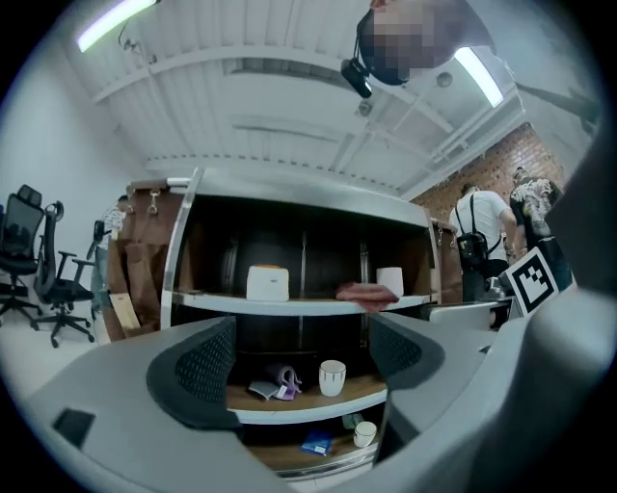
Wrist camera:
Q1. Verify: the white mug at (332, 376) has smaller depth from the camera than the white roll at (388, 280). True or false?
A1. true

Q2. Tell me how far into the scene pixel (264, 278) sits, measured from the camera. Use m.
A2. Maybe 0.302 m.

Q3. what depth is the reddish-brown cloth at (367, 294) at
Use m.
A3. Close to 0.322 m.

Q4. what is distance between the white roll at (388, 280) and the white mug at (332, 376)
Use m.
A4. About 0.317 m.

